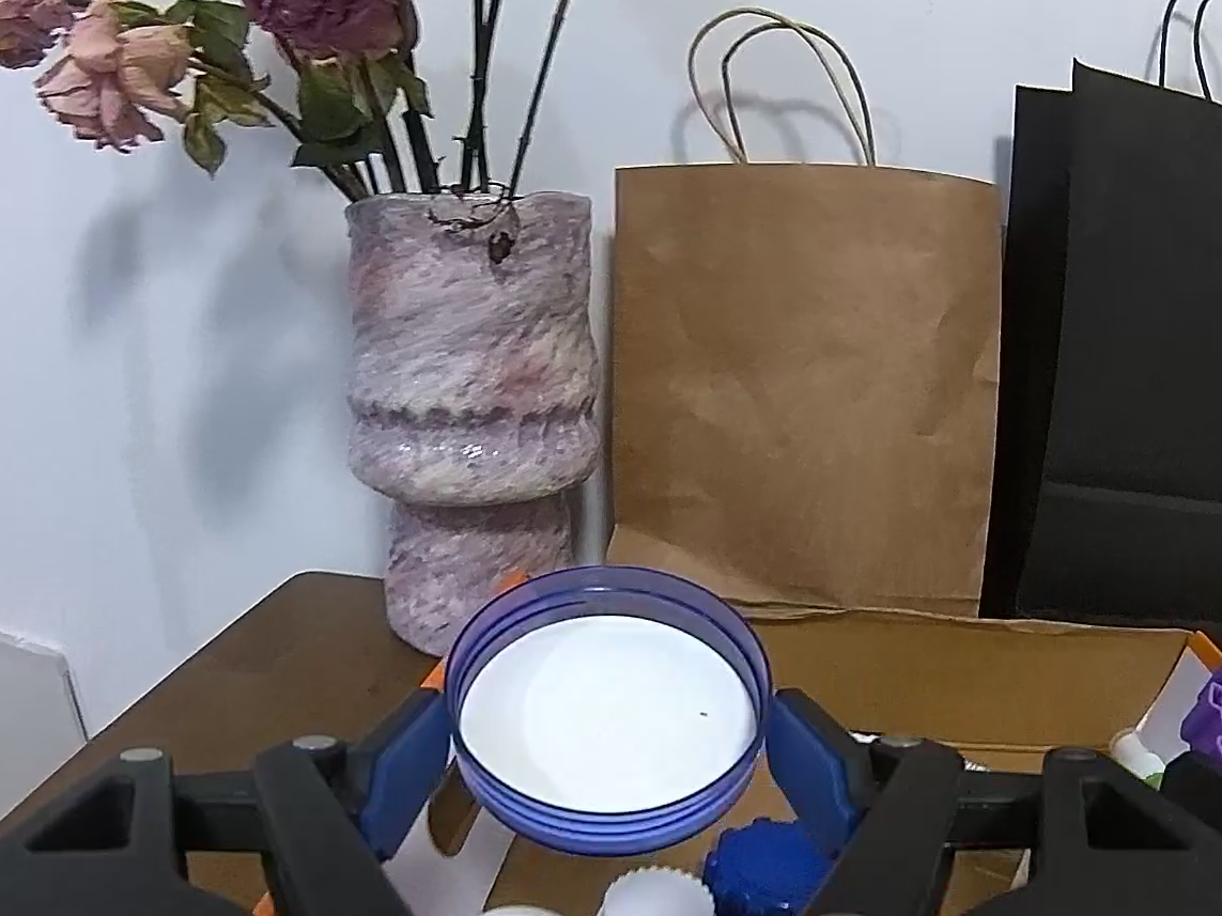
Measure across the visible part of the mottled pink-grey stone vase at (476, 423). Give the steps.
Real span ≈ 12.4 cm
Opposite edges: (354, 426), (596, 421)
Apparent span = √((596 − 354)² + (426 − 421)²) = 242 px
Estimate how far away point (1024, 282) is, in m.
0.36
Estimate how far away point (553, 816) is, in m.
0.14
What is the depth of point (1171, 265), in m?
0.29
